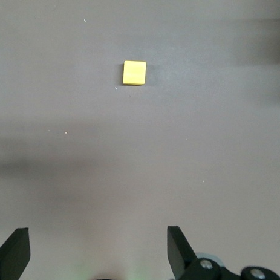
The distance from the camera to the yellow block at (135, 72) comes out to 53.0 centimetres.
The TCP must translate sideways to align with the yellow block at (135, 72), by 6.2 centimetres to the right.
